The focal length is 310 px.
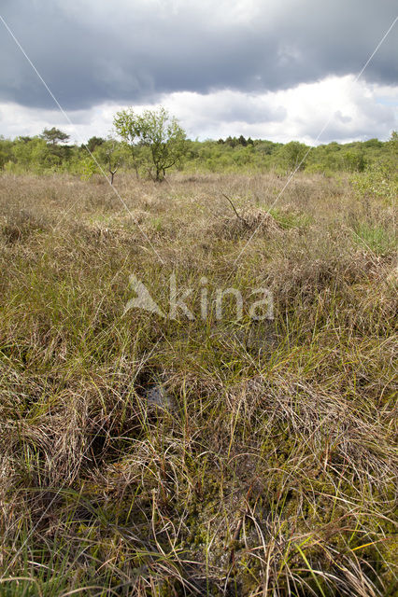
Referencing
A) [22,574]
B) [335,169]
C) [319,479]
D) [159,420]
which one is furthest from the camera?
[335,169]

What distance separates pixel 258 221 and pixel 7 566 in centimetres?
459

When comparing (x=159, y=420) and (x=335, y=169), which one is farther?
(x=335, y=169)

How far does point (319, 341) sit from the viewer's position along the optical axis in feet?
7.62

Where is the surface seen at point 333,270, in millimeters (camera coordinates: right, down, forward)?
(1338, -275, 3092)

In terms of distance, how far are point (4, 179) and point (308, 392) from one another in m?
10.2

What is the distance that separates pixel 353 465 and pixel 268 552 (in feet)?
1.77

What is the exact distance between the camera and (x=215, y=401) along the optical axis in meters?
1.89

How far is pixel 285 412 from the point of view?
1.81 metres

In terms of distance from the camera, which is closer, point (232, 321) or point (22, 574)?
point (22, 574)

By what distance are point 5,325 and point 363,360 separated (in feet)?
8.48

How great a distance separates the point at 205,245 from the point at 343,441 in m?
3.09

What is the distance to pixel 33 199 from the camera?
6215 mm

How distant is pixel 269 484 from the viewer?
1430 mm

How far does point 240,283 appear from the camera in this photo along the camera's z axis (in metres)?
3.10

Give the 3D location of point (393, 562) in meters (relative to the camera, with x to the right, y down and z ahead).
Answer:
(0.73, 0.99, 1.15)

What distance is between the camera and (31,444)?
1616mm

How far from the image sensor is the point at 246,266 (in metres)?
3.51

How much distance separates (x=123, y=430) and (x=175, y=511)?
55 centimetres

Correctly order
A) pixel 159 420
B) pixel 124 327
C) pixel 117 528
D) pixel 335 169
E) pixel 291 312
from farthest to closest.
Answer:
1. pixel 335 169
2. pixel 291 312
3. pixel 124 327
4. pixel 159 420
5. pixel 117 528

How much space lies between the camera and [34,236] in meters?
4.16

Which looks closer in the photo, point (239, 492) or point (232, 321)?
point (239, 492)

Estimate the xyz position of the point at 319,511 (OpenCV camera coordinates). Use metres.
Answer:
(0.53, 0.93, 1.35)
